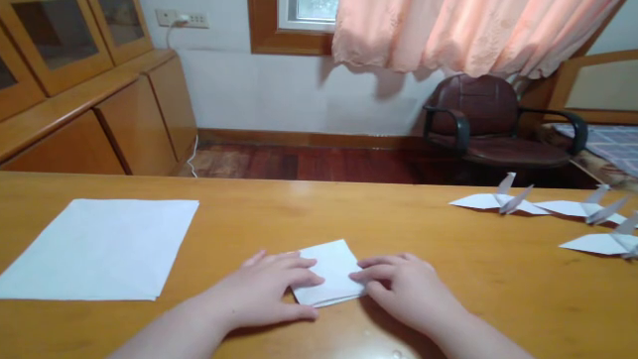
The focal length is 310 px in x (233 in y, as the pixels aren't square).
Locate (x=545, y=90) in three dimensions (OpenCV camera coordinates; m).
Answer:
(1.268, -0.674, 1.760)

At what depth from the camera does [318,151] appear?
1988mm

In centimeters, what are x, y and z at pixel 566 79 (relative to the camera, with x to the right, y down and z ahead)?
(130.3, -70.2, 164.8)

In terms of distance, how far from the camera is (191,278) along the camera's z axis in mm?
427

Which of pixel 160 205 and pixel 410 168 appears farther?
pixel 410 168

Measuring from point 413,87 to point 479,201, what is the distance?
1.471m

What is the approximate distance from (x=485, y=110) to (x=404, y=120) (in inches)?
18.79

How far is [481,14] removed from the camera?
4.596 ft

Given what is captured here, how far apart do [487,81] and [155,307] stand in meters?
1.967

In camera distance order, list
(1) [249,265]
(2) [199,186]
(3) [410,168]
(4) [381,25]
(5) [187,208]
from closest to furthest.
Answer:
(1) [249,265] < (5) [187,208] < (2) [199,186] < (4) [381,25] < (3) [410,168]

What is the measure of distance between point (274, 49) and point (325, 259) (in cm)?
156.2

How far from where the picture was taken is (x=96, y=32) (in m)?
1.079

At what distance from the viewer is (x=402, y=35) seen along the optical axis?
1.437 metres

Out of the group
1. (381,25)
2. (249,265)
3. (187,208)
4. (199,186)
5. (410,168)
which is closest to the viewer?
(249,265)

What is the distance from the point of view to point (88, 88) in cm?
97.9

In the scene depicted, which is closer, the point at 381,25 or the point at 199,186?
the point at 199,186

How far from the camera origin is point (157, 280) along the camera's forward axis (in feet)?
1.369

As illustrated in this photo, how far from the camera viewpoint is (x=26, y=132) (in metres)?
0.719

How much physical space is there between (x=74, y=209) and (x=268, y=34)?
4.792 feet

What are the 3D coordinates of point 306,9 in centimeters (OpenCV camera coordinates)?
(-25.5, -452.3, 586.0)

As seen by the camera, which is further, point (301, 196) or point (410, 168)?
point (410, 168)

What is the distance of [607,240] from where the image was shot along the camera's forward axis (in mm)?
532

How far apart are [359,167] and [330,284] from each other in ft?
5.155
